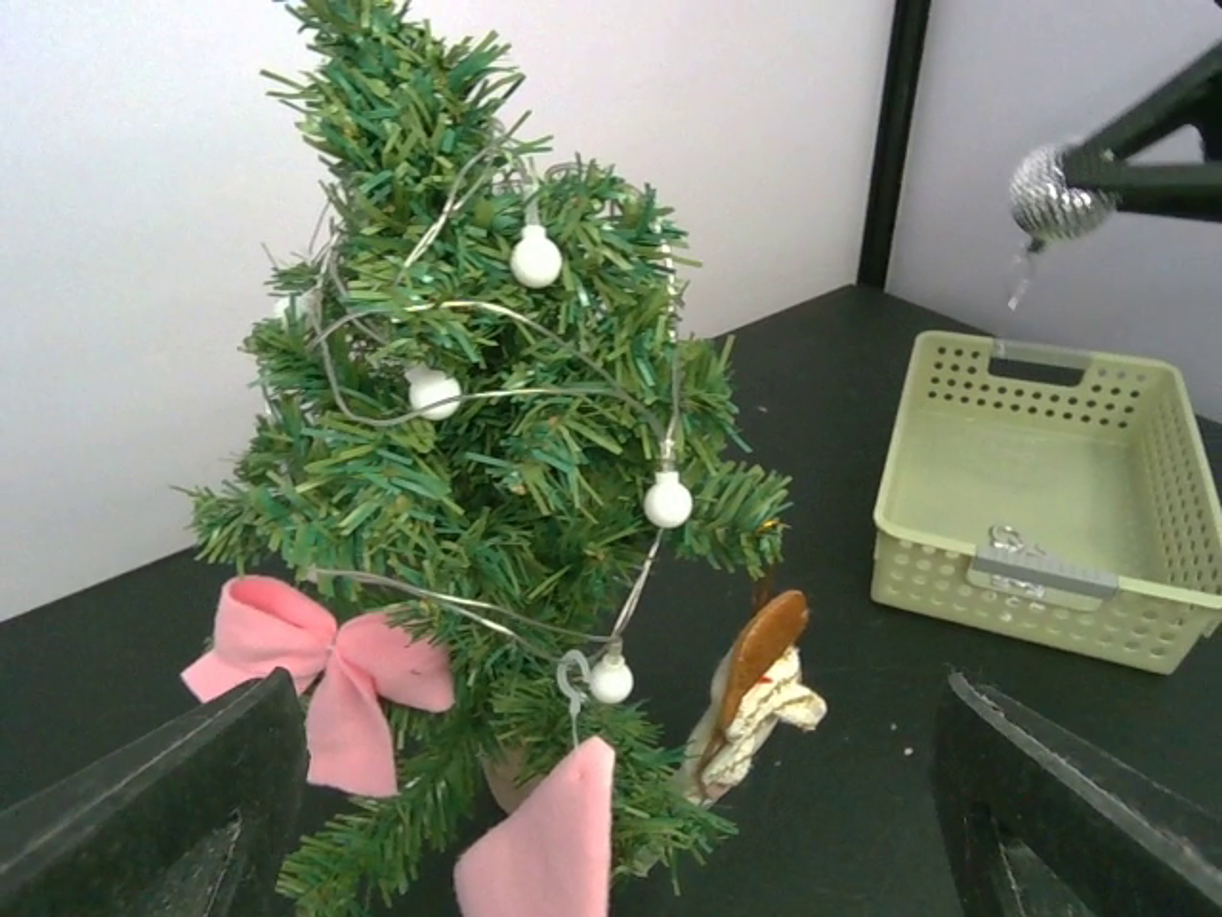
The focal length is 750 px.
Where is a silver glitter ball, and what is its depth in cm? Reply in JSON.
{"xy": [1054, 211], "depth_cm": 33.9}
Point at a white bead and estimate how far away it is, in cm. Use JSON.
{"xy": [669, 501], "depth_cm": 24.0}
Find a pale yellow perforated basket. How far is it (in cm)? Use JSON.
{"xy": [1045, 514], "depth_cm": 60.8}
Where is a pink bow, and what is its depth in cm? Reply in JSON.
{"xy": [273, 629], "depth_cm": 28.4}
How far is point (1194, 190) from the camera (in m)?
0.31
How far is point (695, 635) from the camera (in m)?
0.54
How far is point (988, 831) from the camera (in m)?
0.08
